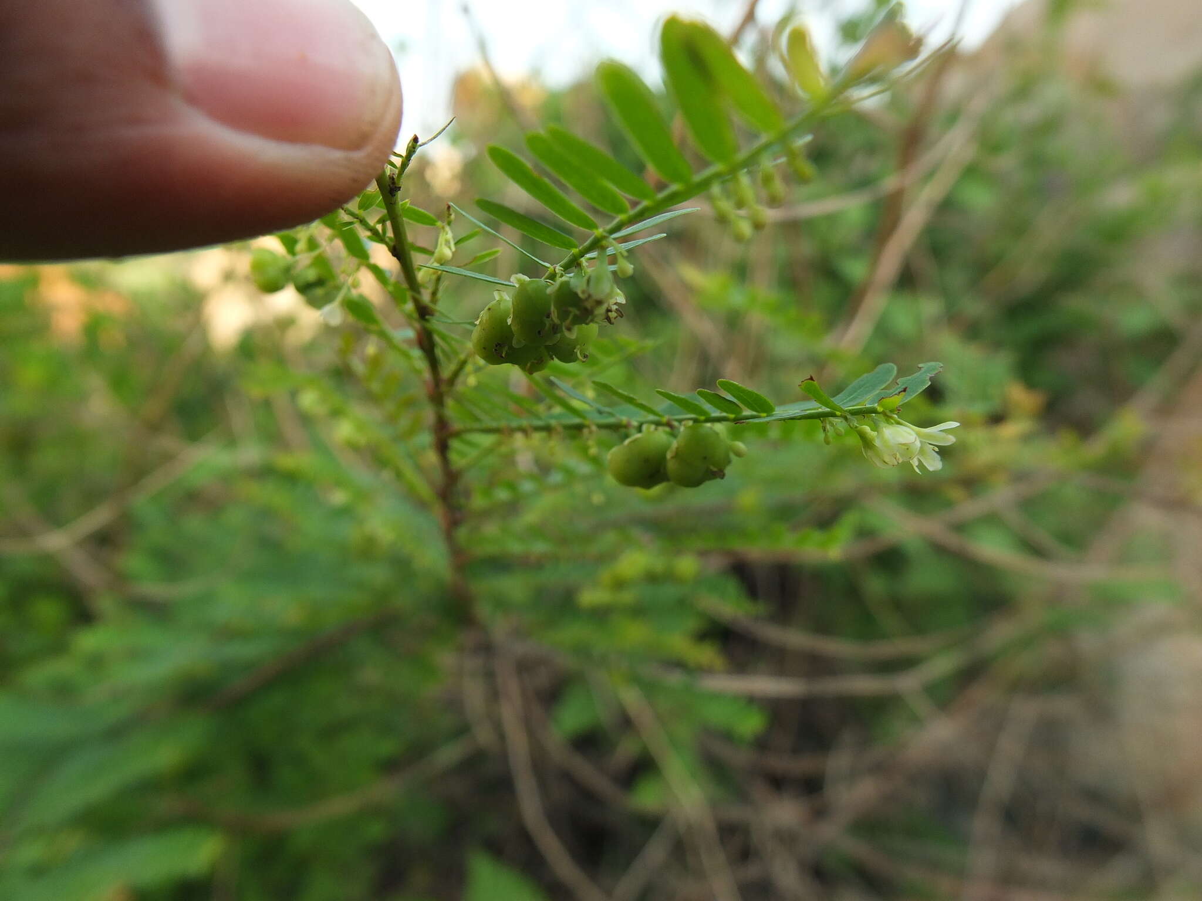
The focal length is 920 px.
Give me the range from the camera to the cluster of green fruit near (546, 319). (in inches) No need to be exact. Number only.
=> 2
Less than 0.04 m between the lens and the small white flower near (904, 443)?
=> No
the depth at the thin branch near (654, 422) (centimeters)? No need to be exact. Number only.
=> 7
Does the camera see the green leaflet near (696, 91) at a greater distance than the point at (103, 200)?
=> No
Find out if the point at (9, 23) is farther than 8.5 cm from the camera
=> No
